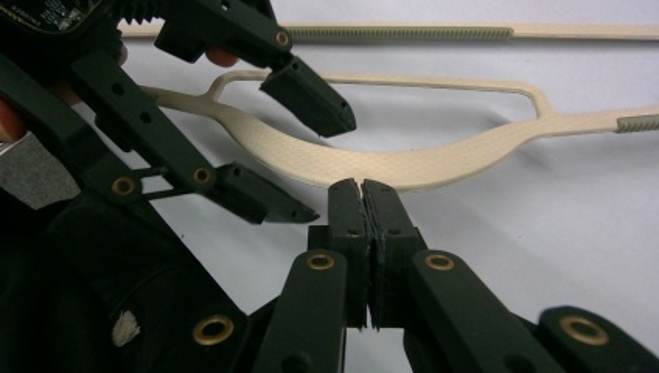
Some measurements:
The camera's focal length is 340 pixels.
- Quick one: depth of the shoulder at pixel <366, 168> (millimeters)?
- around 109mm
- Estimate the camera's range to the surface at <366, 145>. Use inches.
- around 6.8in
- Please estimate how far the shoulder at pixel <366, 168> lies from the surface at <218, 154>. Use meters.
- around 0.099m
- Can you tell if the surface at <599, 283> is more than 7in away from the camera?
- no
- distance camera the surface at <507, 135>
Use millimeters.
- around 115mm
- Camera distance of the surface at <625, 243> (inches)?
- around 5.5in
